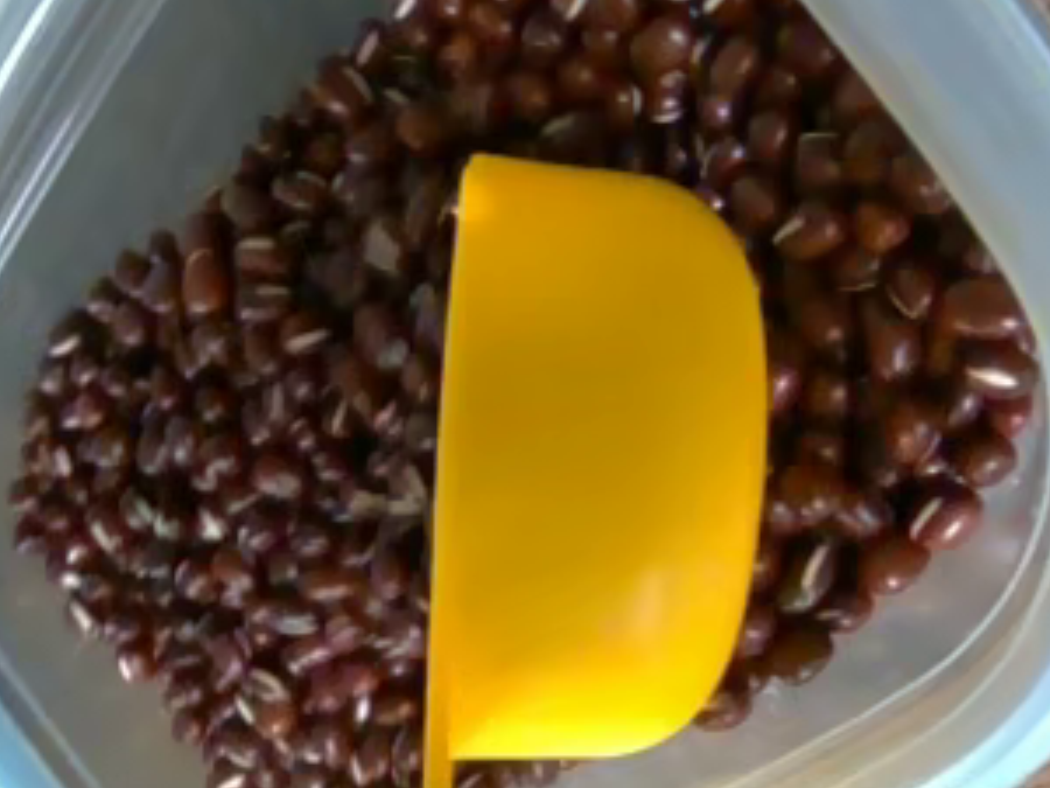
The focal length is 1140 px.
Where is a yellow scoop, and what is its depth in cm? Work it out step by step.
Position in the image: (600, 439)
Opposite edges: (436, 544), (750, 562)
Size in the image = √((750 - 436)² + (562 - 544)²) = 315 px
Real size ≈ 2.9 cm
Depth = focal length × real size / size in the image = 1140 × 2.9 / 315 = 10.5 cm
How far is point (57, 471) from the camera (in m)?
0.17
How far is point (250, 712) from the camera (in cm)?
16.8
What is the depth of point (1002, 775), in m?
0.10
